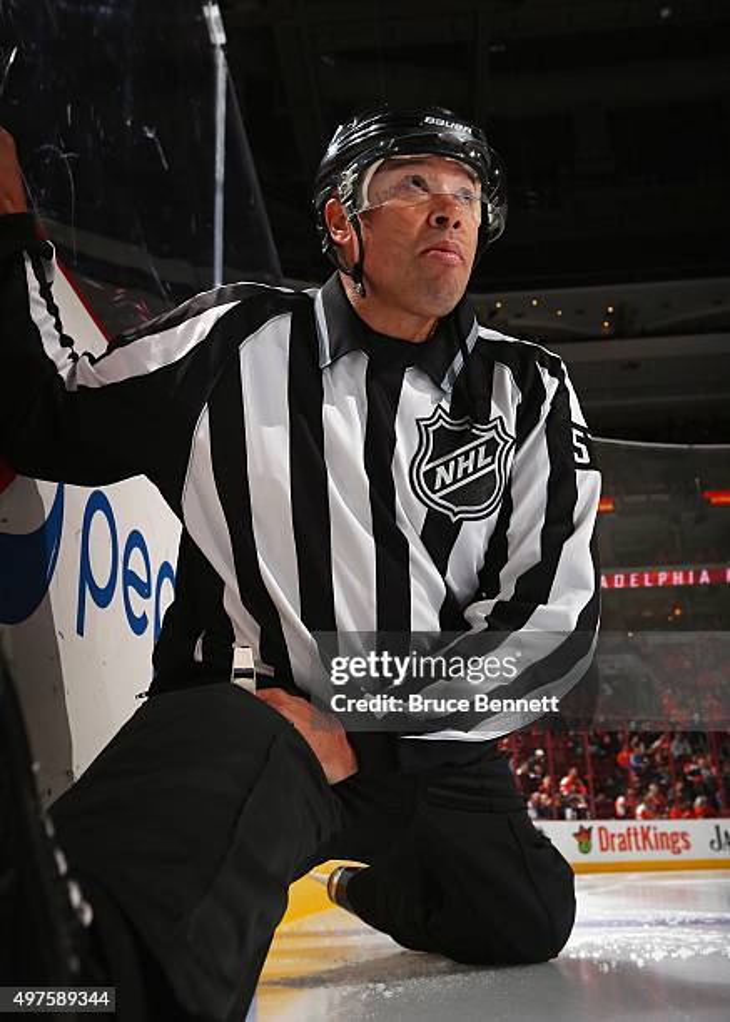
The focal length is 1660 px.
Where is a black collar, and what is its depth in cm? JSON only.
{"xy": [361, 334], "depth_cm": 247.3}
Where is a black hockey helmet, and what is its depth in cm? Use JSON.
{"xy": [405, 142], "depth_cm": 246.8}
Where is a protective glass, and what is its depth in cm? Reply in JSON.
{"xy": [421, 184], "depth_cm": 250.0}
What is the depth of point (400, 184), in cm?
250.1
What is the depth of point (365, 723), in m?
2.14
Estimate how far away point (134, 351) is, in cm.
231.7
